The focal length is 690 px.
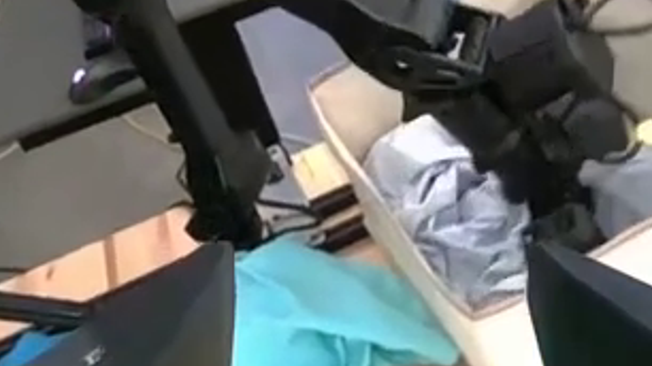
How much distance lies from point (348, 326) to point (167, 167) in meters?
1.99

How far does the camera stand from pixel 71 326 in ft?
2.41

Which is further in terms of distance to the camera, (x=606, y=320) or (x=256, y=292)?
(x=256, y=292)

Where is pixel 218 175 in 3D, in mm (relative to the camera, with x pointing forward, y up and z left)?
(676, 8, 105)

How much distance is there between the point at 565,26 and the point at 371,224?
314mm

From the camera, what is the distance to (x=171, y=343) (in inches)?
2.84

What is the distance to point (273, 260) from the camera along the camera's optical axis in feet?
2.18

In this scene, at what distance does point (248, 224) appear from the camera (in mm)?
731

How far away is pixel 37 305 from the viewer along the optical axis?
0.71m

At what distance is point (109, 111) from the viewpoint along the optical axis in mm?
1073

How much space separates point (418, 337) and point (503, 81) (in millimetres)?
253

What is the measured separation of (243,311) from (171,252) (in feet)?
0.84

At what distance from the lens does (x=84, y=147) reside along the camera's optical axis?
8.975 feet

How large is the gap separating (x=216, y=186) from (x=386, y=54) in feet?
0.86

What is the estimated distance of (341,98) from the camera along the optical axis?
0.66 metres

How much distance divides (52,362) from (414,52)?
44.6 centimetres

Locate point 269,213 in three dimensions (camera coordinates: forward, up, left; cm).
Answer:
(82.1, -3.6, 6.6)

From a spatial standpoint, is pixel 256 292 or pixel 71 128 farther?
pixel 71 128

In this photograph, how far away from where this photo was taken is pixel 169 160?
2.52 metres

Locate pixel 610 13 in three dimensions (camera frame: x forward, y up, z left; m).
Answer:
(0.620, 0.154, -0.259)

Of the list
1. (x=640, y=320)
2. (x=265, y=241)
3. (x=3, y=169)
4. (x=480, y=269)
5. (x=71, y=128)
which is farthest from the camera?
(x=3, y=169)

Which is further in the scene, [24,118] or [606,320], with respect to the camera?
[24,118]

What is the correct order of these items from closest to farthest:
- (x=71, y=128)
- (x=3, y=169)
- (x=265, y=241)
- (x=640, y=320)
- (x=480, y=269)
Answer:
(x=640, y=320)
(x=480, y=269)
(x=265, y=241)
(x=71, y=128)
(x=3, y=169)
